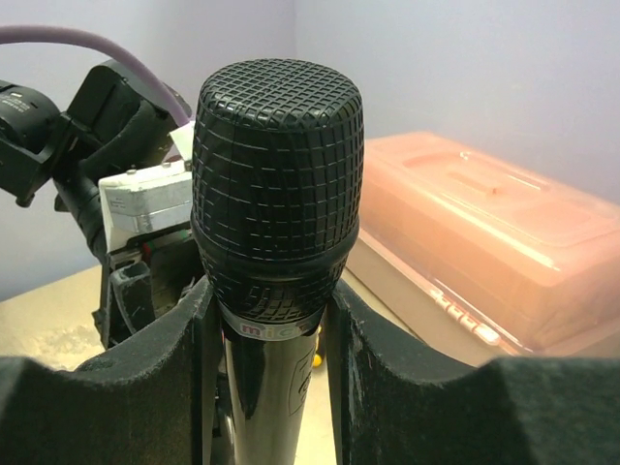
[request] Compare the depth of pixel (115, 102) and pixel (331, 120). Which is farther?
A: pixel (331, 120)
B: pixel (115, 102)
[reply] B: pixel (115, 102)
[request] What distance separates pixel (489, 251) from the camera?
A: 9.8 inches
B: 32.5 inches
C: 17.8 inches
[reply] C: 17.8 inches
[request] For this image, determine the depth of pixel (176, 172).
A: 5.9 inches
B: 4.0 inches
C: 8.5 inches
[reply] C: 8.5 inches
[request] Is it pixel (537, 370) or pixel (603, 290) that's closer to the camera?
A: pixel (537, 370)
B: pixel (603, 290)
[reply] A: pixel (537, 370)
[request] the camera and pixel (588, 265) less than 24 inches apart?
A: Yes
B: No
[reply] A: Yes
